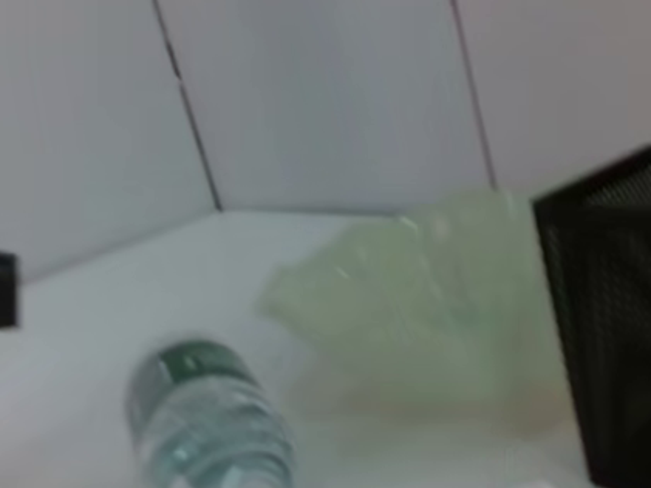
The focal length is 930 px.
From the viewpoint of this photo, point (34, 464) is fifty centimetres away.
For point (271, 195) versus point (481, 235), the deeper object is point (271, 195).
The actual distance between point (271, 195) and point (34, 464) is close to forty-nine centimetres.
